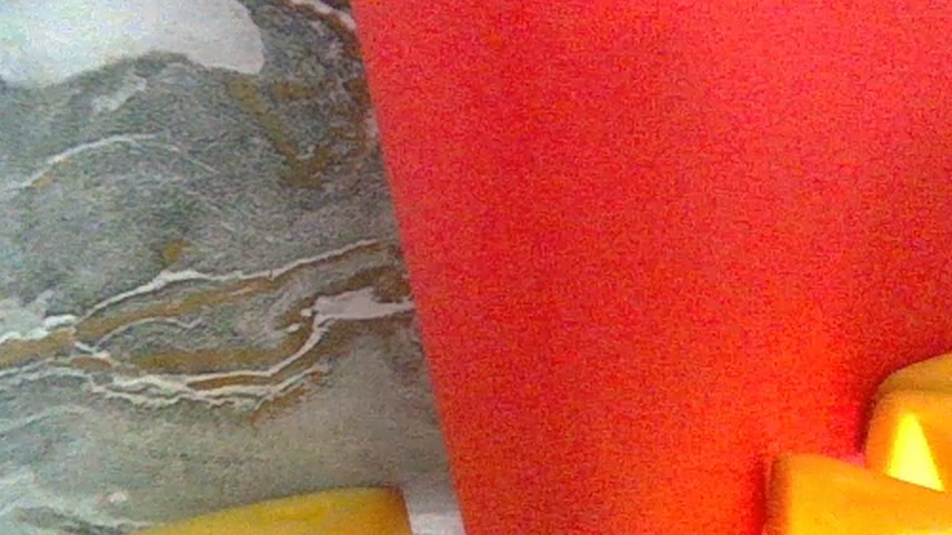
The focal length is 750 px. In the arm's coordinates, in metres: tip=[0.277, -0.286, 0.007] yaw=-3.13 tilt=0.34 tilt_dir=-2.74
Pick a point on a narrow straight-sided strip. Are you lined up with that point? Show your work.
Narrow straight-sided strip: at (701, 141)
Going straight down, the gripper lands at: (568, 499)
Error right in the picture ≈ 0.015 m
Error up in the picture ≈ 0.046 m
Picture right, in the arm's axes = (cos(yaw), sin(yaw)) = (cos(-3.13), sin(-3.13)) = (-1.000, -0.012)
Picture up, in the arm's axes = (-sin(yaw), cos(yaw)) = (0.012, -1.000)
Move = error right × picture right + error up × picture up = 0.015 × (-1.000, -0.012) + 0.046 × (0.012, -1.000) = (-0.014, -0.046) m
New position = tip + move = (0.277, -0.286) + (-0.014, -0.046) = (0.263, -0.332) m
Length of the move = √((-0.014)² + (-0.046)²) = 0.048 m
Lined up (within 0.02 m)? 0.048 ≥ 0.02, so no
